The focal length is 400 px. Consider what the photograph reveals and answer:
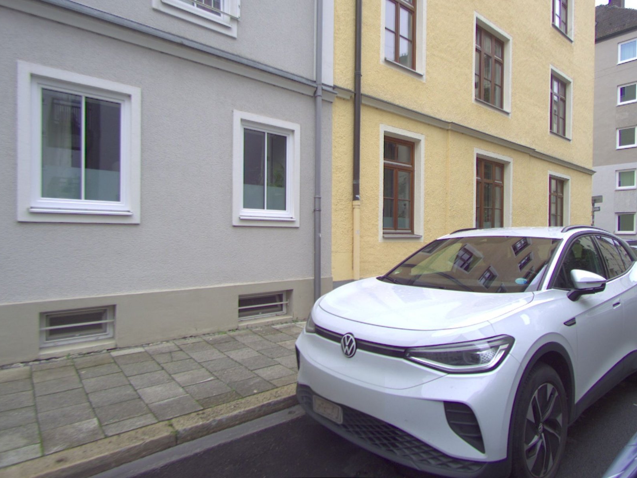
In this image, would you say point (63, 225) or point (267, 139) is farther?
point (267, 139)

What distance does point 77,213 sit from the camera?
4526mm

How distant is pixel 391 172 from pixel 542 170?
21.0ft

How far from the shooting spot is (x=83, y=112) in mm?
4608

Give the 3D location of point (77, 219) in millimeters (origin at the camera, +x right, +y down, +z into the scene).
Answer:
(-2680, -209, 4526)

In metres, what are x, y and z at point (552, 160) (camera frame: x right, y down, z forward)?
(7.54, -2.42, 12.39)

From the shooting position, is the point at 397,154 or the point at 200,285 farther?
the point at 397,154

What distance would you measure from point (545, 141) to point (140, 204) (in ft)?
39.2

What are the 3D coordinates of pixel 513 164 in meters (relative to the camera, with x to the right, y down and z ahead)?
(5.40, -1.98, 10.68)

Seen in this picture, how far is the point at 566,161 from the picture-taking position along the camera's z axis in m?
13.0

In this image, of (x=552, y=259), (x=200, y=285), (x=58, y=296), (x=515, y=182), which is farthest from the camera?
(x=515, y=182)

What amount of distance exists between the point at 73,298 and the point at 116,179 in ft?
4.56

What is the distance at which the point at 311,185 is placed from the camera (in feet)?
21.4

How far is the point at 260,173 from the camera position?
6.06 metres

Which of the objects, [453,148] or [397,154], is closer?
[397,154]

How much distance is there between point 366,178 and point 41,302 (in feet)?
17.0

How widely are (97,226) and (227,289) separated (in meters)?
1.79

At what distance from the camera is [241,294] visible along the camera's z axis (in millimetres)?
5975

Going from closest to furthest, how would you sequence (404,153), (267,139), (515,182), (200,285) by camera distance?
(200,285), (267,139), (404,153), (515,182)

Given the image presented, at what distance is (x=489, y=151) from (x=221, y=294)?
7.72 m

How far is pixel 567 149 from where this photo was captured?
13.1 metres

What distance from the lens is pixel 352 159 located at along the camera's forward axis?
7.10 metres

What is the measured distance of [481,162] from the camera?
9984 mm
